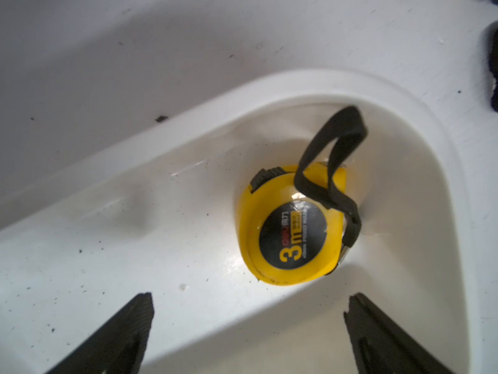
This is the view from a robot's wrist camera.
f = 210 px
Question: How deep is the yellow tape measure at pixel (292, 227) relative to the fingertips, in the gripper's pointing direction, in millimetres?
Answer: Close to 18 millimetres.

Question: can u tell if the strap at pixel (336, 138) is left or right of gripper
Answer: Pretty sure it's right.

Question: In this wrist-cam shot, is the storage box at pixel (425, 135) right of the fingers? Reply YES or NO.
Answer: YES

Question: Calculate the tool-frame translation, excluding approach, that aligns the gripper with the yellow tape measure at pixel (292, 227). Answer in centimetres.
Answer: Shift 2.0 centimetres to the right and 2.5 centimetres up.

